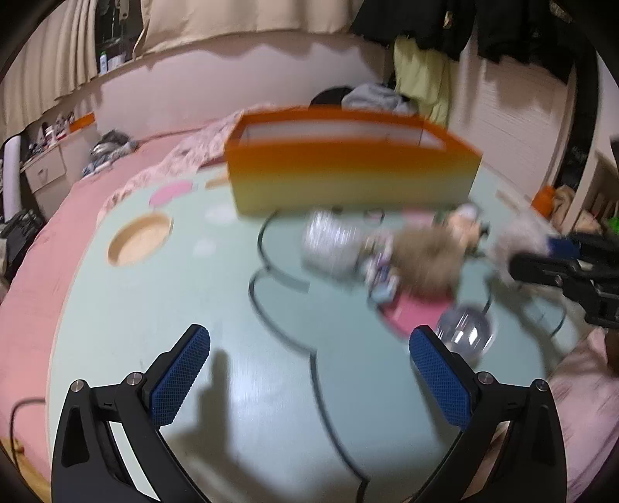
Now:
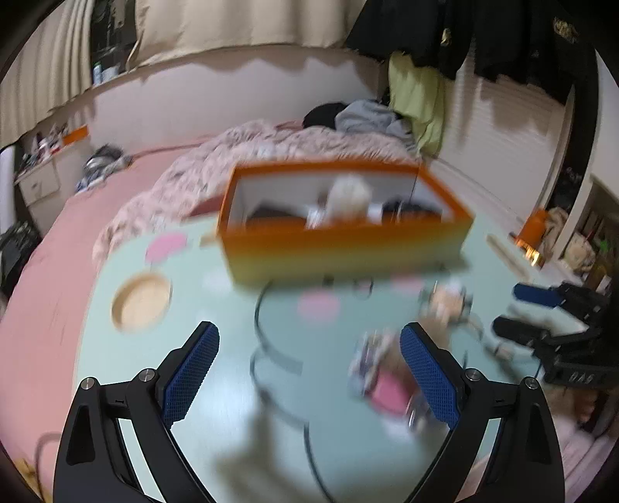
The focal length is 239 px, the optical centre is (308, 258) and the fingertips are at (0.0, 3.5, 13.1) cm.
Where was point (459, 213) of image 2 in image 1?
[466, 151]
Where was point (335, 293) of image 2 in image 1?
[344, 220]
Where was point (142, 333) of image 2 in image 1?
[137, 265]
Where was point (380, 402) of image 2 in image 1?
[398, 322]
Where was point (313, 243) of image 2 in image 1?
[321, 166]
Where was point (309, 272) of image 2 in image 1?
[317, 200]
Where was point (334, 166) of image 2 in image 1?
[341, 116]
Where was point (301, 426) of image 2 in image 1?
[306, 354]
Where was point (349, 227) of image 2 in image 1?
[357, 144]
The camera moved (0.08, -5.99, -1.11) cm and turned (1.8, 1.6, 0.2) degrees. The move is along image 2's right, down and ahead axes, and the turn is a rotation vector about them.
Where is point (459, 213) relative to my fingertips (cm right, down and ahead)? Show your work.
In image 1: (466, 151)
Lens distortion: too large to triangulate
Estimated depth: about 21.6 cm
Right of the camera: about 16.2 cm
Down from the camera: about -4.9 cm
From the fingertips = (right, down, depth) - fingertips = (16.2, -4.9, 21.6) - (0.0, 3.5, 13.1) = (16.2, -8.4, 8.5) cm
Between the fingers? no
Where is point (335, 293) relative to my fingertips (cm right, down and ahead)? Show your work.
In image 1: (344, 220)
Lens distortion: small
Corrected for the turn = (344, 220) rotated by (-1.8, -1.6, -0.2) degrees = (337, 228)
Parallax in y = 228 - 293 = -65 px
Pixels from centre = 228 - 258 = -30 px
Depth = (focal length * move down - pixels from centre * move ahead) / parallax = (239 * (-5.99) - (-30) * (-1.11)) / (-65) = (-1431.61 - 33.3) / (-65) = -1464.91 / (-65) = 22.5 cm
Right of the camera = (x - centre x) * depth / focal length = (335 - 308) * 22.5 / 239 = 2.5 cm
Down from the camera = (y - centre y) * depth / focal length = (293 - 258) * 22.5 / 239 = 3.3 cm
From the fingertips = (right, down, depth) - fingertips = (2.5, 3.3, 22.5) - (0.0, 3.5, 13.1) = (2.5, -0.2, 9.4) cm
Between the fingers? no
